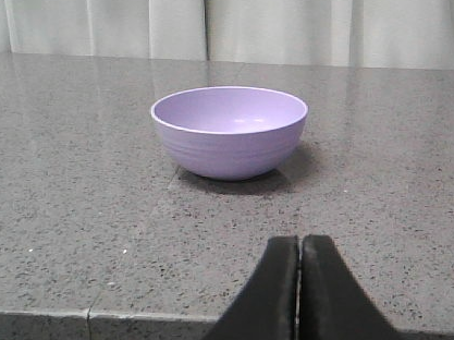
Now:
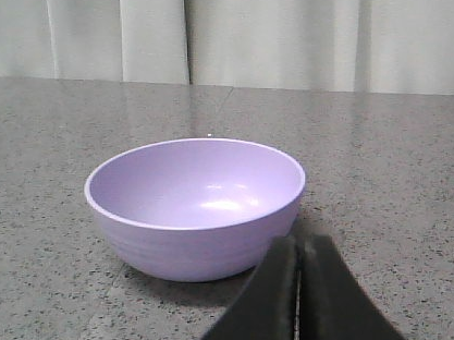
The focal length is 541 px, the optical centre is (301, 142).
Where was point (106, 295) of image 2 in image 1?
[166, 188]
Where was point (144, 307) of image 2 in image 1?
[194, 194]
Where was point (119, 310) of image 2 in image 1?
[177, 195]
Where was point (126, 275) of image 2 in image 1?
[179, 178]
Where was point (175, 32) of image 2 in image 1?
[195, 15]
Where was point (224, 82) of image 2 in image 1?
[237, 59]
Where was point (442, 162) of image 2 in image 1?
[417, 115]
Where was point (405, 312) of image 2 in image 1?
[379, 198]
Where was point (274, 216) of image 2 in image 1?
[286, 128]
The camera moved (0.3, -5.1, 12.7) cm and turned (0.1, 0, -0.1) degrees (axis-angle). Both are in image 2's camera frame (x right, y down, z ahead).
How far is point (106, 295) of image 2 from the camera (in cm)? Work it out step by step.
Same point in image 1: (166, 188)
Lens distortion: small
Without the rotation = (166, 188) rotated by (-0.1, 0, 0.1) degrees = (166, 189)
Shift in y = 189 - 295 = -106 px
Pixels from centre = 189 - 142 = 47 px
Depth = (focal length × move down - pixels from centre × move ahead) / shift = (541 × (-5.1) - 47 × 12.7) / (-106) = (-2759.1 - 596.9) / (-106) = -3356 / (-106) = 31.7 cm
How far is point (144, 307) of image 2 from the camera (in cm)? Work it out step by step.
Same point in image 1: (194, 194)
Lens distortion: small
Without the rotation = (194, 194) rotated by (-0.1, 0, 0.1) degrees = (194, 195)
Shift in y = 195 - 307 = -112 px
Pixels from centre = 195 - 142 = 53 px
Depth = (focal length × move down - pixels from centre × move ahead) / shift = (541 × (-5.1) - 53 × 12.7) / (-112) = (-2759.1 - 673.1) / (-112) = -3432.2 / (-112) = 30.6 cm
